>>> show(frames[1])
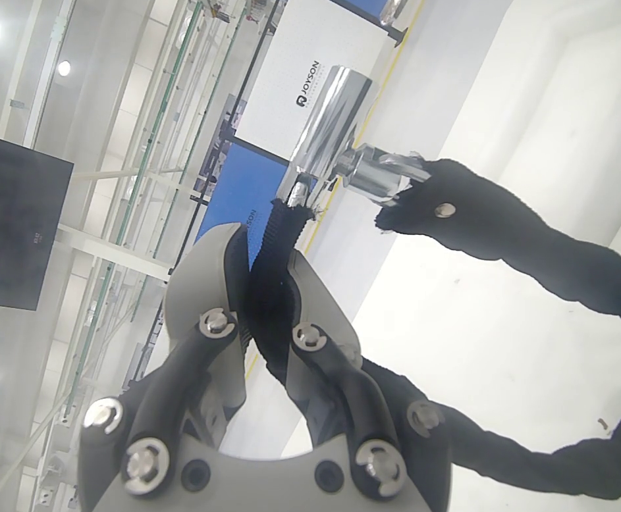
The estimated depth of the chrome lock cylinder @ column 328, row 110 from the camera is 0.101 m.
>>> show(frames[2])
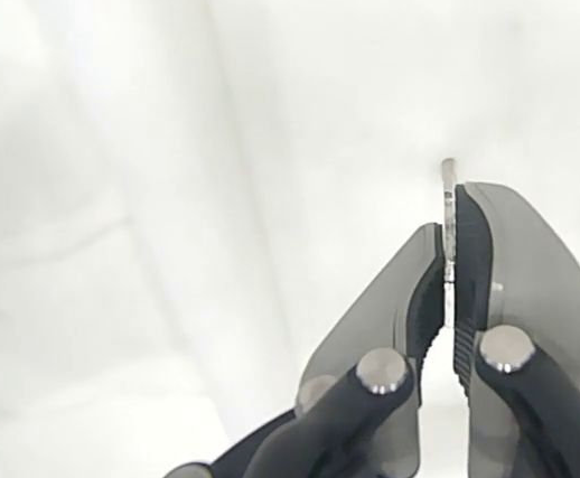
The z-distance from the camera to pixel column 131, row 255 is 0.205 m.
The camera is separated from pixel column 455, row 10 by 0.136 m.
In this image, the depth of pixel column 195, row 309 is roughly 0.220 m.
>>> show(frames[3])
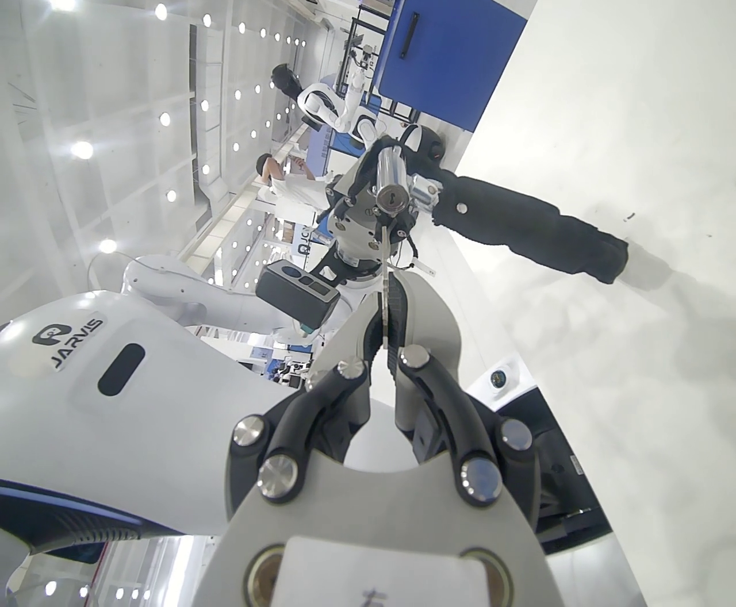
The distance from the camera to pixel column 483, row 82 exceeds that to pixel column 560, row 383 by 0.705 m.
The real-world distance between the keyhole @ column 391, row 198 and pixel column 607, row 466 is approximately 0.306 m.
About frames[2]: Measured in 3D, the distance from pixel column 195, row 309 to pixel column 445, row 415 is 0.139 m.
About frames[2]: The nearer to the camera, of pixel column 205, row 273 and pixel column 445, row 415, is pixel column 205, row 273.
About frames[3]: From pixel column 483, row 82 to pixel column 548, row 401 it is 1.164 m.
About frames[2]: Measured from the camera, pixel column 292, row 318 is 0.221 m away.
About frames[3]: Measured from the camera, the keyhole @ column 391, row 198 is 0.169 m away.
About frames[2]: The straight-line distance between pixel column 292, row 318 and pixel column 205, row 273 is 0.039 m.
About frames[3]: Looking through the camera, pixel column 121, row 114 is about 3.295 m away.
